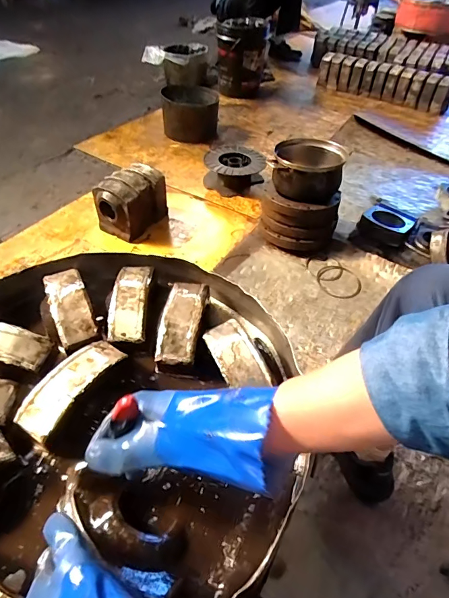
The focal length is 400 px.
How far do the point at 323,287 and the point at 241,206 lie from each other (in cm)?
46.4

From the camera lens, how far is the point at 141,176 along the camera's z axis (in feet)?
4.308

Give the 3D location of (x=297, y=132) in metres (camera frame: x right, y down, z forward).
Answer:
(0.327, -0.746, 1.769)

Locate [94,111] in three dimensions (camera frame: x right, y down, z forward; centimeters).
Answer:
(-71.4, -102.8, 216.6)

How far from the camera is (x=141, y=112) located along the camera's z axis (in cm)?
205.6

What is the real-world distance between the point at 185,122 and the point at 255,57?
0.620m

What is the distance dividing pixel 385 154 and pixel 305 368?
114.2 centimetres

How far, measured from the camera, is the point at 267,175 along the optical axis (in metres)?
1.547

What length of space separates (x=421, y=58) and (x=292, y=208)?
5.304 ft

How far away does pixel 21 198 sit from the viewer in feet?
5.119

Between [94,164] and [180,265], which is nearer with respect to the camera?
[180,265]

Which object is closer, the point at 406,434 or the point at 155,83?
the point at 406,434

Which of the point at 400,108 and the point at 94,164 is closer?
the point at 94,164

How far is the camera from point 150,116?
192.8 centimetres

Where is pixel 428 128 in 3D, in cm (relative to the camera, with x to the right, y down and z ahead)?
(95.6, -79.8, 185.4)

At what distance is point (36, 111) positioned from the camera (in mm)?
2221

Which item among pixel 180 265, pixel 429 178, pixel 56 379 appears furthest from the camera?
pixel 429 178

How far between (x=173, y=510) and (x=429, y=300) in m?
0.413

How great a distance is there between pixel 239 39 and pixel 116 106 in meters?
0.738

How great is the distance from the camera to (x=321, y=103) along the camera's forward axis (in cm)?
198.7

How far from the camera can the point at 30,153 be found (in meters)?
1.871

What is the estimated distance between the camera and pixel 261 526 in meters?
0.472

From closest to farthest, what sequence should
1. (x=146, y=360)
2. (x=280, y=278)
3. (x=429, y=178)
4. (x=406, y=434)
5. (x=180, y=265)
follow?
(x=406, y=434) < (x=146, y=360) < (x=180, y=265) < (x=280, y=278) < (x=429, y=178)
